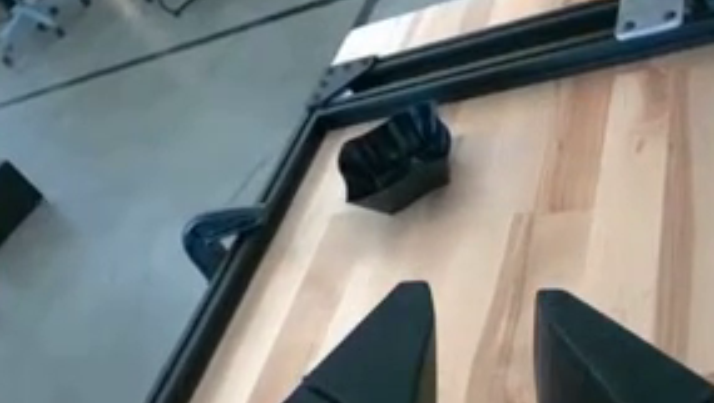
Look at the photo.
Input: Need depth of pixel [362, 168] from the camera.
Output: Approx. 61cm
Input: need distance pixel [301, 56] to pixel [274, 391]
Output: Approx. 256cm
Input: dist pixel [271, 101] to pixel [159, 229]?
Output: Approx. 61cm
Input: How much distance separates the camera from pixel [271, 101]?
Output: Approx. 287cm
Input: How far would I have to move to get from pixel [119, 361] to pixel [362, 168] in a straight line?
Output: Approx. 176cm
Input: Is pixel [119, 361] farther from the camera than pixel [274, 391], or is it the other way around?
Output: Pixel [119, 361]
Input: Depth to pixel [136, 306], please.
Output: Approx. 234cm
Input: Check which of pixel [159, 229] and pixel [301, 56] is farther from the camera.
Output: Pixel [301, 56]
